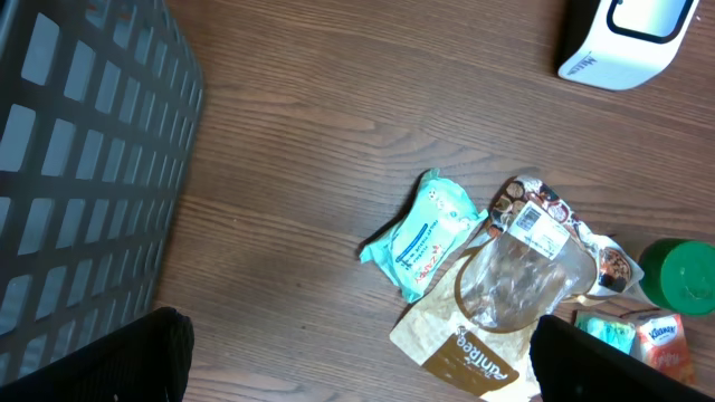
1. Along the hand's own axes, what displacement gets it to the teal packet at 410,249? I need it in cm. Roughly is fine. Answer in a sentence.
The TCP reaches the teal packet at 410,249 after a tool-frame translation of 5 centimetres to the right, 12 centimetres down and 23 centimetres forward.
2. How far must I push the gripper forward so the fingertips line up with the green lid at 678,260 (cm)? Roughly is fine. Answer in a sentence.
Counting only the direction the gripper points, the green lid at 678,260 is ahead of the jaw tips by 19 centimetres.
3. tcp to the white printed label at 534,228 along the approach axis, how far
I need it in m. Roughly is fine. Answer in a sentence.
The forward distance from the fingertips along the gripper's pointing direction to the white printed label at 534,228 is 0.24 metres.
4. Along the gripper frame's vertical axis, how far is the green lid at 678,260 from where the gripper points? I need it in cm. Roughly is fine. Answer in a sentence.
The up/down move of the end effector in its own frame that lines it up with the green lid at 678,260 is 11 centimetres down.
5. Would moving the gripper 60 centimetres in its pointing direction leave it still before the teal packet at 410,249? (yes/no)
No.
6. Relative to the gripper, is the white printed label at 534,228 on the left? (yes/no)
No.
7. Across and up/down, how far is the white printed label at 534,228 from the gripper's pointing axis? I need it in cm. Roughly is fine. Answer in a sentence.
The sideways and vertical offset from the gripper's axis to the white printed label at 534,228 is 17 centimetres to the right and 11 centimetres down.
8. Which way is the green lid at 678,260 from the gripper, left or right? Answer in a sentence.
In this image, the green lid at 678,260 sits on the gripper's right.
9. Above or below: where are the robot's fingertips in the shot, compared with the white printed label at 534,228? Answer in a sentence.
In the shot, the robot's fingertips are below the white printed label at 534,228.
